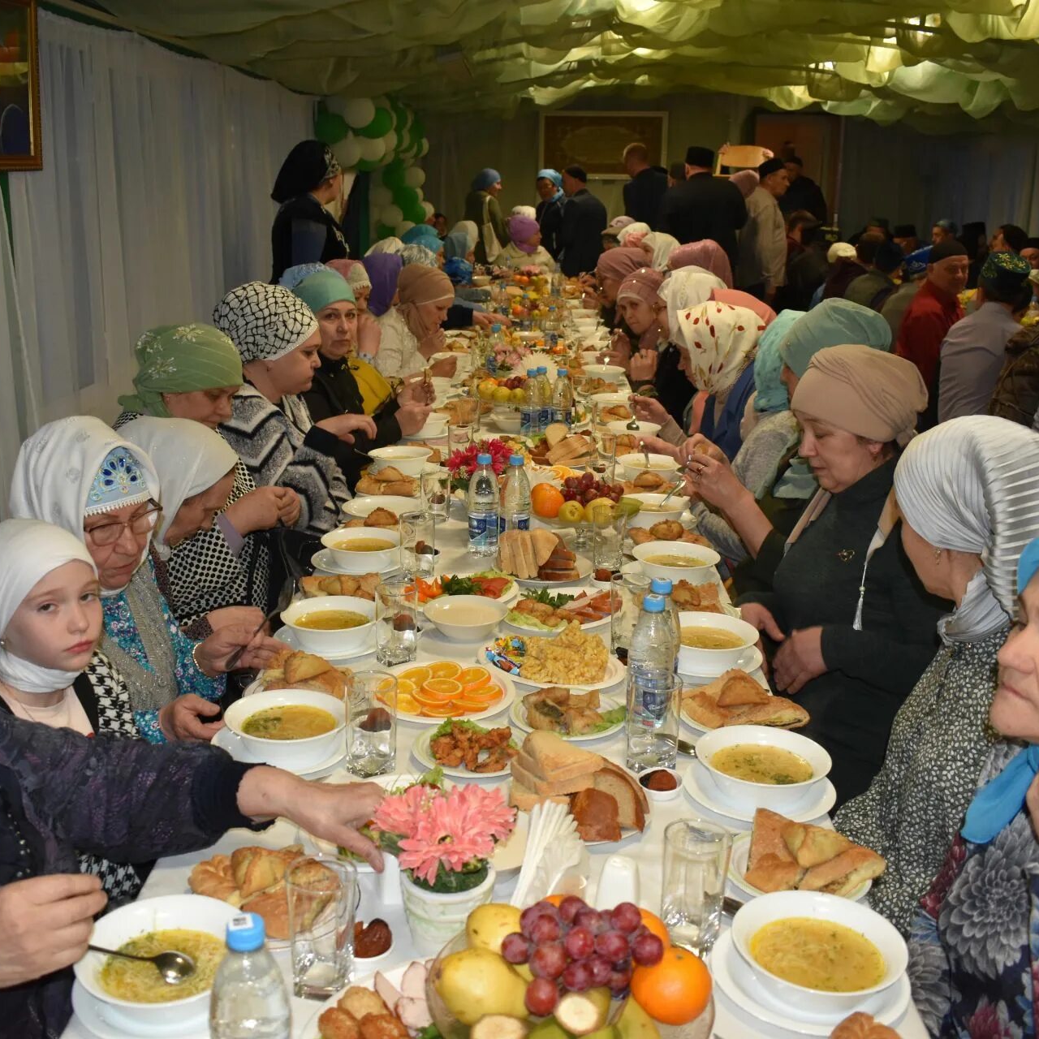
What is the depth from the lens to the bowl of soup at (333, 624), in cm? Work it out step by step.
Edges: (281, 618), (375, 618)
True size across the line of sight ≈ 23.7 cm
Size in pixels = 375 - 281 = 94 px
Focal length ≈ 1180 px
Distance = focal length × true size / size in pixels = 1180 × 23.7 / 94 = 297.5 cm
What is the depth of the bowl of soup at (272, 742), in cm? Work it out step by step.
Edges: (215, 736), (343, 735)
True size across the line of sight ≈ 25.7 cm
Size in pixels = √((343 - 215)² + (736 - 735)²) = 128 px
Distance = focal length × true size / size in pixels = 1180 × 25.7 / 128 = 236.9 cm
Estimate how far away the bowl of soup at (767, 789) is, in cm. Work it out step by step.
Edges: (696, 766), (829, 772)
True size across the line of sight ≈ 24.9 cm
Size in pixels = √((829 - 696)² + (772 - 766)²) = 133 px
Distance = focal length × true size / size in pixels = 1180 × 24.9 / 133 = 220.9 cm
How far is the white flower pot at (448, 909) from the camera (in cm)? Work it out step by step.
Edges: (400, 876), (496, 876)
True size across the line of sight ≈ 13.5 cm
Size in pixels = 496 - 400 = 96 px
Distance = focal length × true size / size in pixels = 1180 × 13.5 / 96 = 165.9 cm
